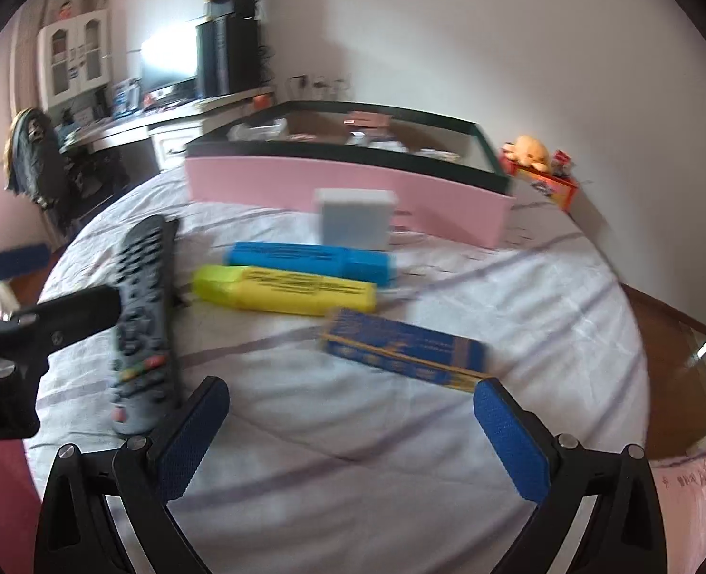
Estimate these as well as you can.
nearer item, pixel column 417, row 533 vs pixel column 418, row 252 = pixel column 417, row 533
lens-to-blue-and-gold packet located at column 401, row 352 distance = 12.3 cm
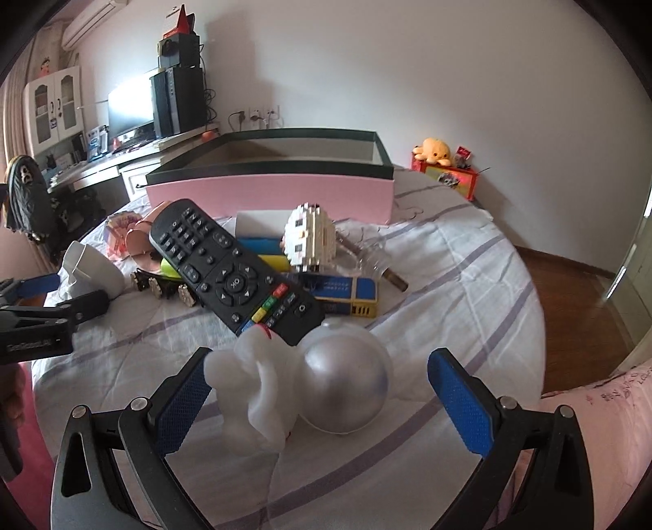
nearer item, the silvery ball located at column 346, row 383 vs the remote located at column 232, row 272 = the silvery ball
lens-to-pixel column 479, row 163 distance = 110.9 cm
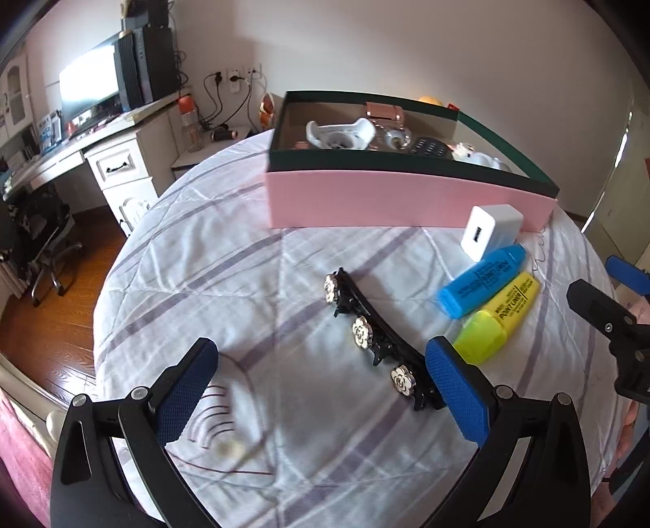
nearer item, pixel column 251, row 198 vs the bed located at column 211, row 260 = the bed located at column 211, row 260
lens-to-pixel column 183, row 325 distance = 11.9 cm
